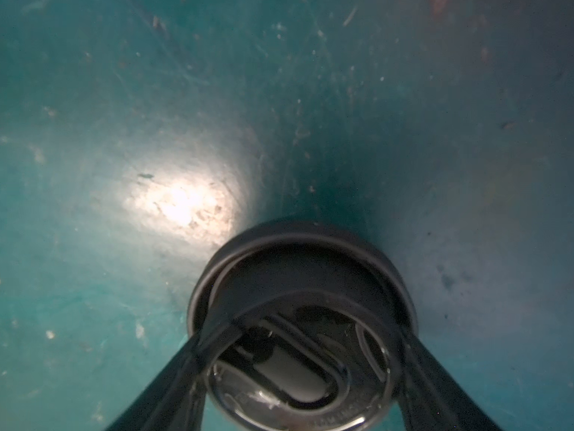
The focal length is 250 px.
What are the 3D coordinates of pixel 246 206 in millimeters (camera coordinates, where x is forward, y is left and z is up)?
(89, 14, 3)

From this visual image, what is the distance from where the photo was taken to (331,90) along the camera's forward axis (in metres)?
0.075

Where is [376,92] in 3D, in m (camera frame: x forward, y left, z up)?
(0.074, -0.027, 0.035)

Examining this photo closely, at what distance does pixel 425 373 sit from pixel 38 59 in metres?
0.147

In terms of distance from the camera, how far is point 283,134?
0.262 feet

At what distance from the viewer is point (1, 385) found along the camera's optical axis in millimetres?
130

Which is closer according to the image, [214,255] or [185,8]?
[185,8]

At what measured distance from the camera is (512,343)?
0.103 metres

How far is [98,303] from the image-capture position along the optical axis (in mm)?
108

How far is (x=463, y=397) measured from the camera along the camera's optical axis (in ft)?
0.217

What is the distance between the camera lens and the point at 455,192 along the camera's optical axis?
0.272ft

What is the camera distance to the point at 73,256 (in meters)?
0.101

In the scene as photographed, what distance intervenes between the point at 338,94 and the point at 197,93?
0.143 feet

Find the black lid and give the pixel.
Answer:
(303, 270)

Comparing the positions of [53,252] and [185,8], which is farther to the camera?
[53,252]

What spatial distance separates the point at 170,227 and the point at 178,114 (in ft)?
0.124

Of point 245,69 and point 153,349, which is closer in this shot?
point 245,69

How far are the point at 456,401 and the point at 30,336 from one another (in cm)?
16.8
